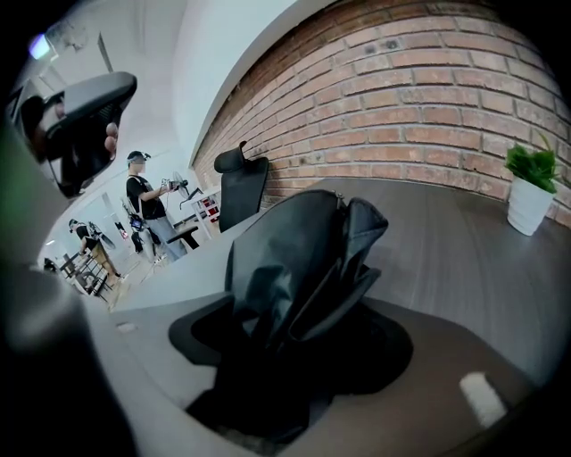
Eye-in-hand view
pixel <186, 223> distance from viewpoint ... 3283 mm
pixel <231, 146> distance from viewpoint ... 1029 mm
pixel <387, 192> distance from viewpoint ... 310 mm
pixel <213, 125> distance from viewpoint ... 1087 mm
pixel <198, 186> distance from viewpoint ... 3242 mm
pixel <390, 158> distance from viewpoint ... 343 mm
